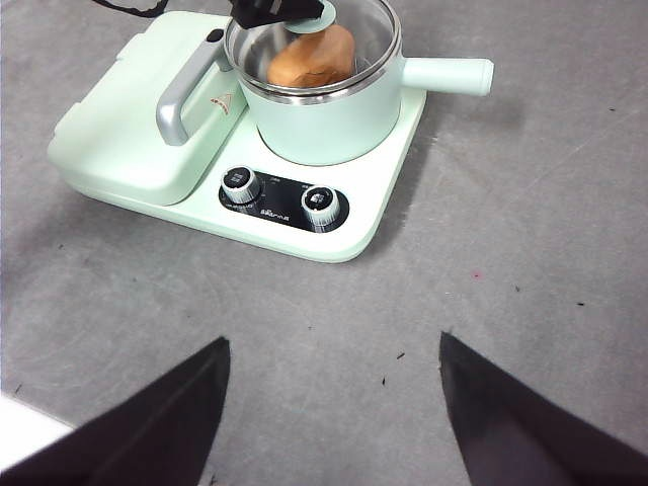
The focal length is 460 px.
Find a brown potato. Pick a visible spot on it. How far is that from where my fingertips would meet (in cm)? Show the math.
Where the fingertips would meet: at (335, 351), depth ~ 12.3 cm
Brown potato: at (315, 60), depth ~ 41.3 cm
Ahead = object depth - fingertip depth = 41.3 - 12.3 = 29.0 cm
Right of the fingertips ~ -1.6 cm
Down from the fingertips ~ -19.3 cm
Total distance = sqrt(ahead**2 + right**2 + down**2) = sqrt(29.0**2 + (-1.6)**2 + (-19.3)**2) = 34.9 cm
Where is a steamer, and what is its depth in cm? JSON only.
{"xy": [324, 115], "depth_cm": 39.4}
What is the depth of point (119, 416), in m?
0.082
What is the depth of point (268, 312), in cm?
44.0
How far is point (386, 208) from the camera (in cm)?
48.3
